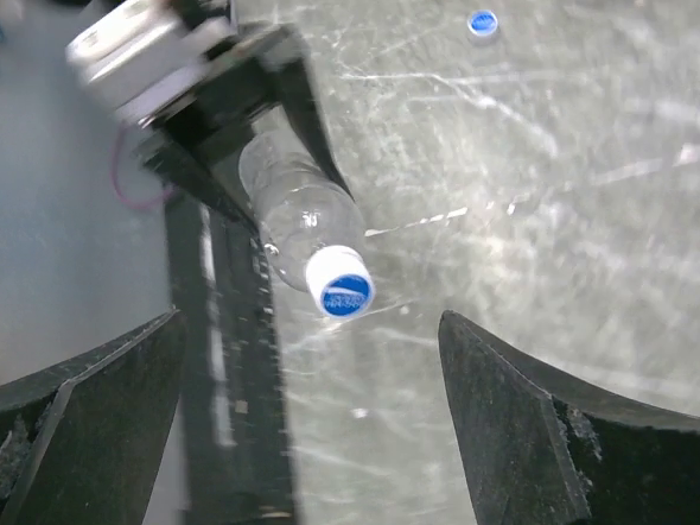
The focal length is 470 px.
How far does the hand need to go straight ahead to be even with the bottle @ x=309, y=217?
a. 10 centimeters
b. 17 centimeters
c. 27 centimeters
a.
